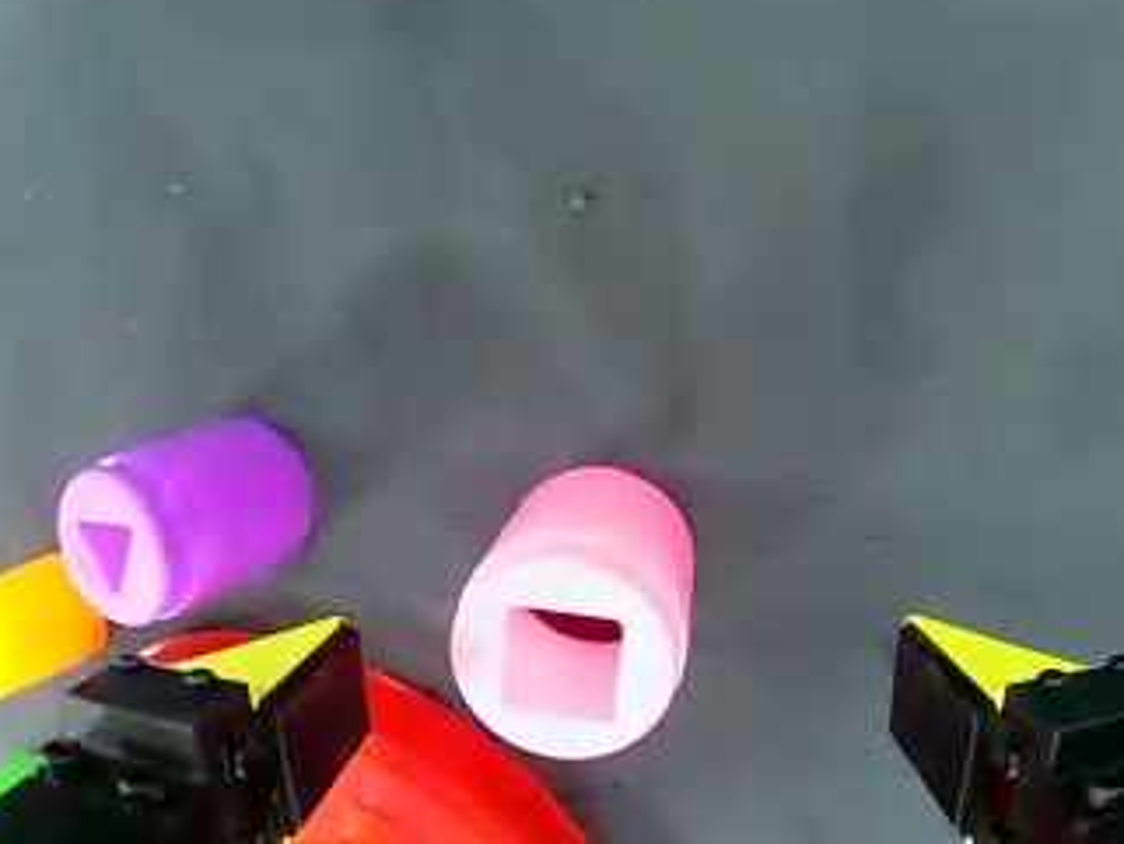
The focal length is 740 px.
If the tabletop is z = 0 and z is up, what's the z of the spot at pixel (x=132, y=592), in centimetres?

It's 5 cm up.

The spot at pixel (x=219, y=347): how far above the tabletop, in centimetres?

It's 0 cm up.

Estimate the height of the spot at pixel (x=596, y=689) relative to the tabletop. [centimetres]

Its height is 5 cm.

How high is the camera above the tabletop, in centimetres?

It's 15 cm up.

